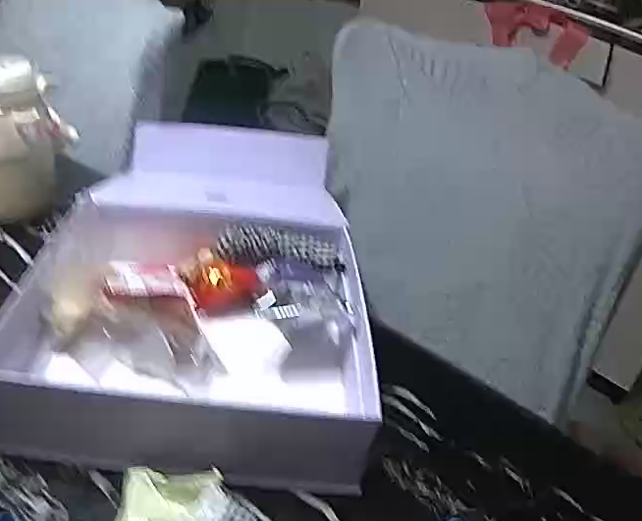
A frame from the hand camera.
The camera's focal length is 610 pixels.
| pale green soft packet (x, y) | (162, 508) |
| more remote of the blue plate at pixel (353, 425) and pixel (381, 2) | not found |
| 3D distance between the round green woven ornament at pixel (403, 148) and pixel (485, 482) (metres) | no round green woven ornament in view |
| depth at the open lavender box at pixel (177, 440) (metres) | 0.302 |
